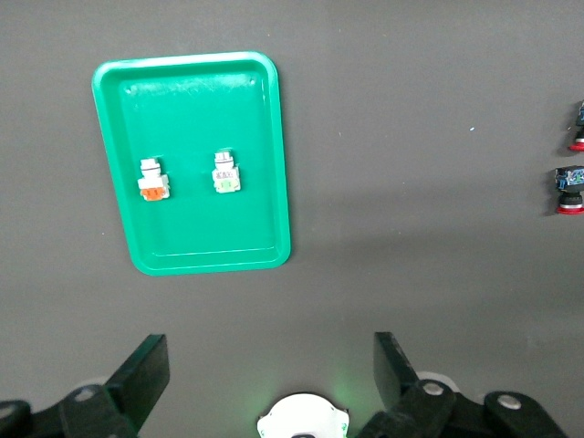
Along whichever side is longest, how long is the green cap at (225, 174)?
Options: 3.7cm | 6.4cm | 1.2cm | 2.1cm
6.4cm
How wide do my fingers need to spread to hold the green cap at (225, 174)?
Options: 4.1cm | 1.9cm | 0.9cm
4.1cm
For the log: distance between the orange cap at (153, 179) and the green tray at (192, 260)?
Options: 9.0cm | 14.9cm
14.9cm
